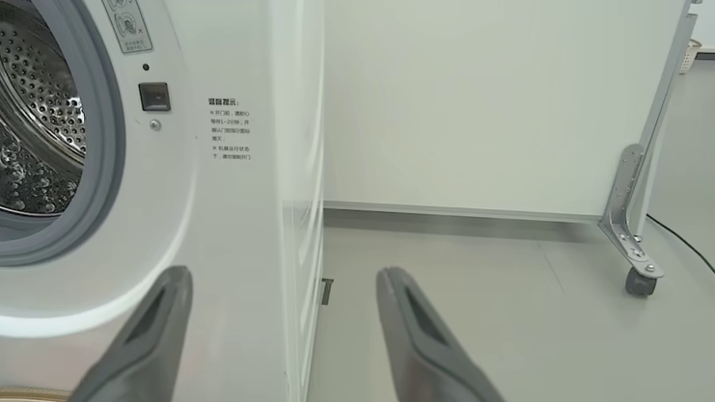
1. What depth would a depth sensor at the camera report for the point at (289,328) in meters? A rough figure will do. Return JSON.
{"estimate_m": 0.42}
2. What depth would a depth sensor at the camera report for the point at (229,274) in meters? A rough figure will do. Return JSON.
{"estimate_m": 0.37}
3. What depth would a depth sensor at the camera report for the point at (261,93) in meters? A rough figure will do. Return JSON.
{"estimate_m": 0.32}
